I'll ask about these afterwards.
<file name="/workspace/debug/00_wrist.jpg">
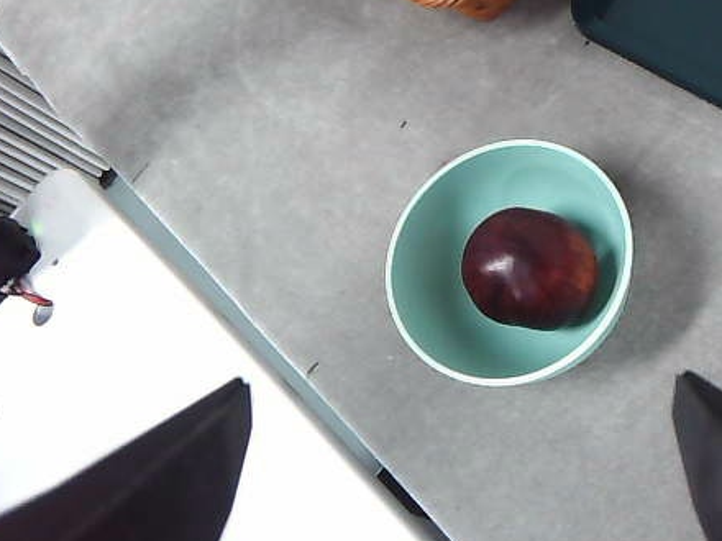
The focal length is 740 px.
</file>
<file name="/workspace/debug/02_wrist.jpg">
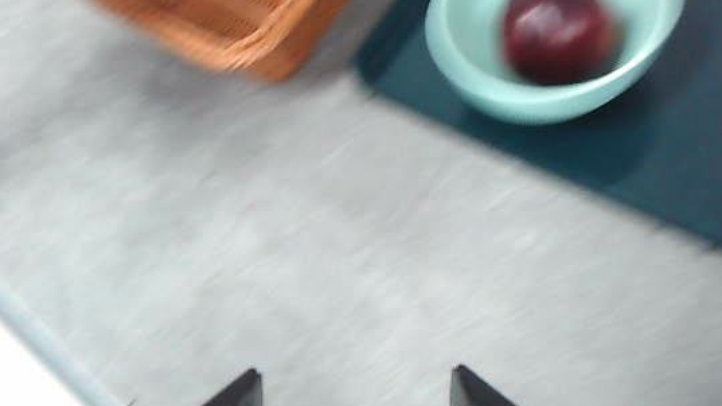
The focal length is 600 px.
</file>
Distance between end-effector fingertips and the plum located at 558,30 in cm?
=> 25.8 centimeters away.
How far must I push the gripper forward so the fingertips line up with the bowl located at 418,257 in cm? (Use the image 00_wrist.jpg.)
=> 23.3 centimeters or so.
